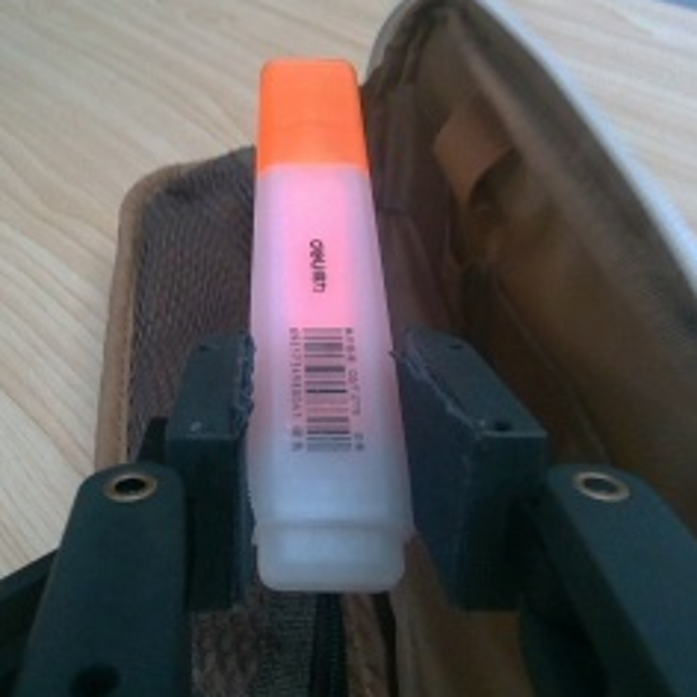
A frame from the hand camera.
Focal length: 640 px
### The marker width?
0.022 meters.

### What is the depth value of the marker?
0.099 meters.

